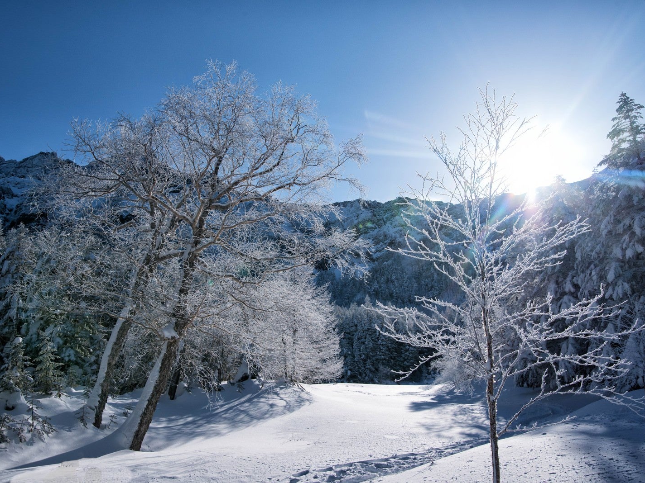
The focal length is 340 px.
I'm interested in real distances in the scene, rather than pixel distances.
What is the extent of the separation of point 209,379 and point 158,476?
3428mm

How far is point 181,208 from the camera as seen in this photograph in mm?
7599

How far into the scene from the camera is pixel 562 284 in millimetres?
14690

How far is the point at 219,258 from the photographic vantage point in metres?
7.33

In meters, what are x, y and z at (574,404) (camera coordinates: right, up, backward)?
(9.24, -6.02, -13.05)

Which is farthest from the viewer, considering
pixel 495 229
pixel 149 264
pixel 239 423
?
pixel 239 423

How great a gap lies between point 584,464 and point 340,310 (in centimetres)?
4786

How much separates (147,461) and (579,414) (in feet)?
34.3

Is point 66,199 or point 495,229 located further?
point 66,199

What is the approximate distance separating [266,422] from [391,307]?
360 inches

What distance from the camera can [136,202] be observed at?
771cm

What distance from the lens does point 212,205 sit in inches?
275

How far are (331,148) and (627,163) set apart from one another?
41.1 feet

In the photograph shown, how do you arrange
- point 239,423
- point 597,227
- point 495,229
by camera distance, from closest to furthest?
1. point 495,229
2. point 239,423
3. point 597,227

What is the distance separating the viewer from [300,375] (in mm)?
8080

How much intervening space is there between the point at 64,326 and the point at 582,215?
23639 mm

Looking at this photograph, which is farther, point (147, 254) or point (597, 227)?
point (597, 227)

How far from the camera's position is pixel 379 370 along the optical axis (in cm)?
4570

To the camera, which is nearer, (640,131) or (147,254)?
(147,254)

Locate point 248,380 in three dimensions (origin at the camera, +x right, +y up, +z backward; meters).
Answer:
(-3.74, -6.98, -17.15)

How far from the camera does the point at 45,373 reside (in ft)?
30.7

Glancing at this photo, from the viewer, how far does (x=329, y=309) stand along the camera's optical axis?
18.8 m

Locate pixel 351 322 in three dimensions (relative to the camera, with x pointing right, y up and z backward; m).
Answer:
(4.00, -11.27, -48.32)
